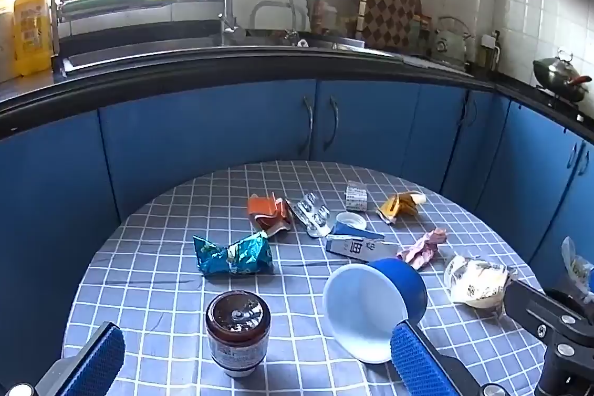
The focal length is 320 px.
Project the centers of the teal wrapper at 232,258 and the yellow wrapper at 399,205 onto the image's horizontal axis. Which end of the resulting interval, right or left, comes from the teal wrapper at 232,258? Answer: Left.
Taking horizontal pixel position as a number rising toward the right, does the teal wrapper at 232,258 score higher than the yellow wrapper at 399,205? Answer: No.
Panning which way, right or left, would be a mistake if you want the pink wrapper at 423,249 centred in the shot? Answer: Left.
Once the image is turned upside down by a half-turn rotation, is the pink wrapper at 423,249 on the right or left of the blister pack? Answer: Left.
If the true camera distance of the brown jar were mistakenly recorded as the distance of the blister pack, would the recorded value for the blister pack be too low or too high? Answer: Too low.
